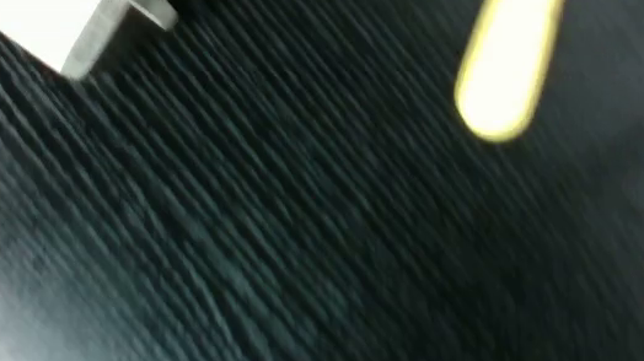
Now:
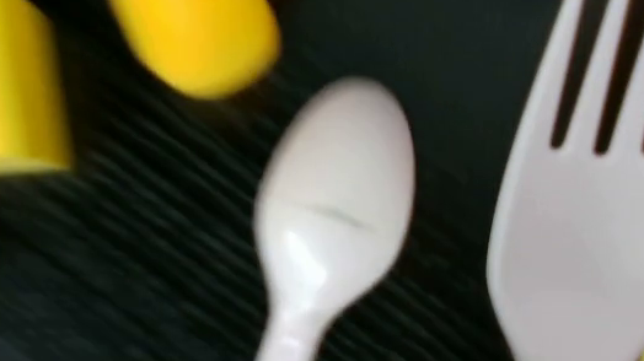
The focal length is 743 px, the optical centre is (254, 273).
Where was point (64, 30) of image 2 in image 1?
out of view
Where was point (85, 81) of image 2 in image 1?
out of view
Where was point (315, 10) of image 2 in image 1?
out of view
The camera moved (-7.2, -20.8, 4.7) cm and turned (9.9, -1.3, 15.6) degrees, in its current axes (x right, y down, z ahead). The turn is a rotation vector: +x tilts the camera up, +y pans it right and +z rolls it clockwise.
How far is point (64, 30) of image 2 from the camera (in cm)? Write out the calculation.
Same point in image 1: out of view, so can't triangulate
Estimated depth ≈ 22.3 cm
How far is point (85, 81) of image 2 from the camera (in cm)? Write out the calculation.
Same point in image 1: out of view, so can't triangulate
Estimated depth ≈ 22.3 cm
